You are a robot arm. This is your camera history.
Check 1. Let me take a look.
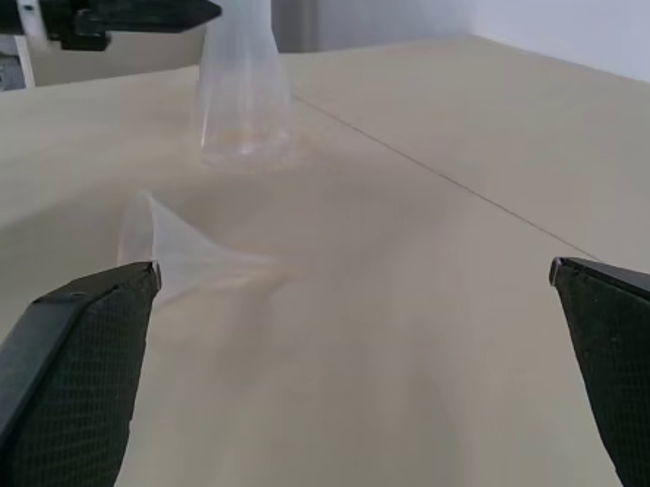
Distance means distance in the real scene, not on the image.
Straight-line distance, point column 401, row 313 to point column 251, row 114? 21.1 cm
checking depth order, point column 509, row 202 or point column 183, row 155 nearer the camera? Point column 509, row 202
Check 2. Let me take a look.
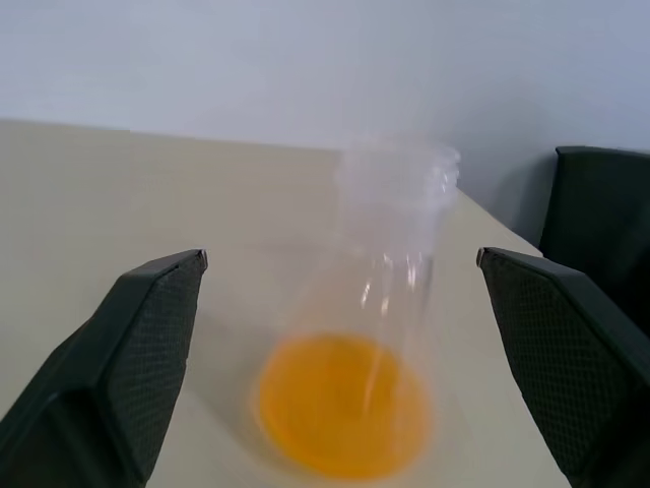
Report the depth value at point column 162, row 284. 7.2 cm
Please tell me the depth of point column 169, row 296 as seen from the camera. 7.5 cm
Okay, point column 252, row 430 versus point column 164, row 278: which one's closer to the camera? Point column 164, row 278
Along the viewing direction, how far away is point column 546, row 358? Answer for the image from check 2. 7.3 cm
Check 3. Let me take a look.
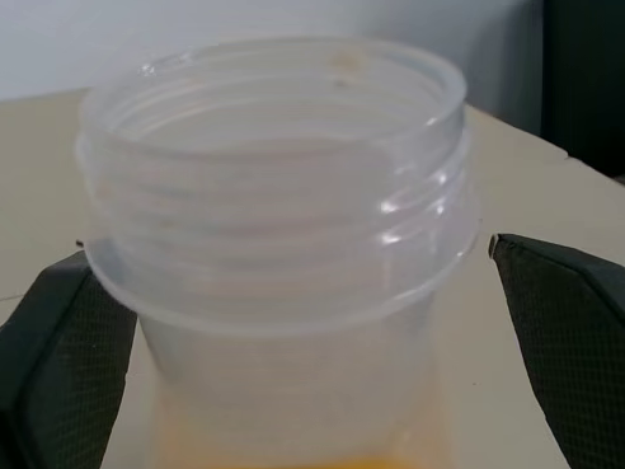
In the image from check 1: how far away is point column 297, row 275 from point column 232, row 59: 17.7 cm
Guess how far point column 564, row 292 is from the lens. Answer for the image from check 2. 7.0 cm
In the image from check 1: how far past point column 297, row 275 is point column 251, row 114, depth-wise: 11.2 cm
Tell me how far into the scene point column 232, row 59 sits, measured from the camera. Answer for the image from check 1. 39.8 cm
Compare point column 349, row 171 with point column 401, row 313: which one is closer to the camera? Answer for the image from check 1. Point column 401, row 313
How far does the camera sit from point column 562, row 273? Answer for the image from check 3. 7.8 cm
